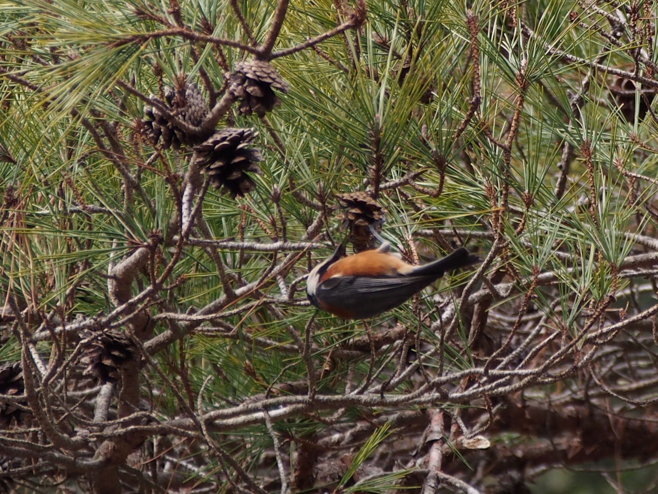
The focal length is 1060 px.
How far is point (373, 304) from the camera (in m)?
0.734
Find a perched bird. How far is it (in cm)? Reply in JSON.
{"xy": [374, 280], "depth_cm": 74.7}
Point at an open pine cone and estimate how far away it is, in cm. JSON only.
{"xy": [230, 159], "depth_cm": 67.3}
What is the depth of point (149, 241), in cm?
71.4
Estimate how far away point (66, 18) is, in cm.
65.6
